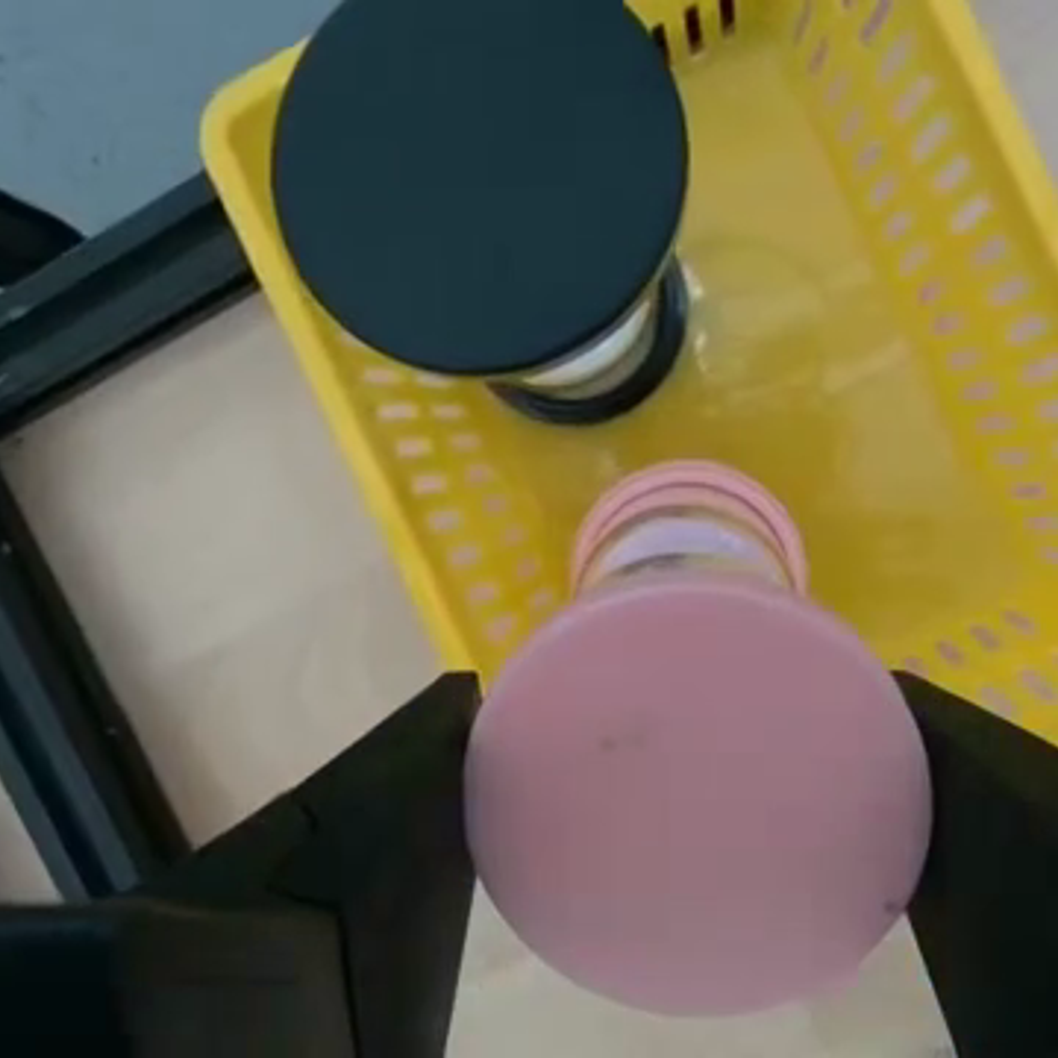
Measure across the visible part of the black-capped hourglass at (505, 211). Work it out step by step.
Physical size ~ 4.1 cm
Edges: (277, 211), (680, 211)
Apparent size = 680 - 277 = 403 px
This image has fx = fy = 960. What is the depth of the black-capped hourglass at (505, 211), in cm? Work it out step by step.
Distance from the camera = focal length * physical size / apparent size = 960 * 4.1 / 403 = 9.8 cm
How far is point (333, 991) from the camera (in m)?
0.060
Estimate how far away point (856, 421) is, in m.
0.192
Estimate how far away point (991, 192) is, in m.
0.142
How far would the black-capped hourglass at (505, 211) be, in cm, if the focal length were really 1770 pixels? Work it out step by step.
Distance from the camera = focal length * physical size / apparent size = 1770 * 4.1 / 403 = 18.0 cm
